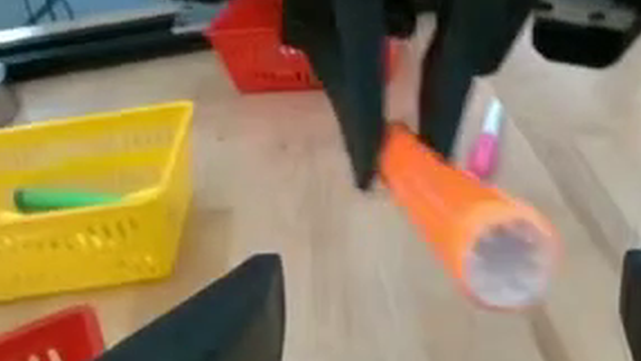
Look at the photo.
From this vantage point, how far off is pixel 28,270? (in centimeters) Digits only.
39.3
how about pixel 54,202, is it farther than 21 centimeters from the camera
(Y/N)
Y
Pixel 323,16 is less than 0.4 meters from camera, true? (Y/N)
Y
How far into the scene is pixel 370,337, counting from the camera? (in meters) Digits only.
0.336
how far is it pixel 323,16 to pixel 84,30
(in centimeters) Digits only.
61.0
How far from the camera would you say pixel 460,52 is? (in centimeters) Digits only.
22.2
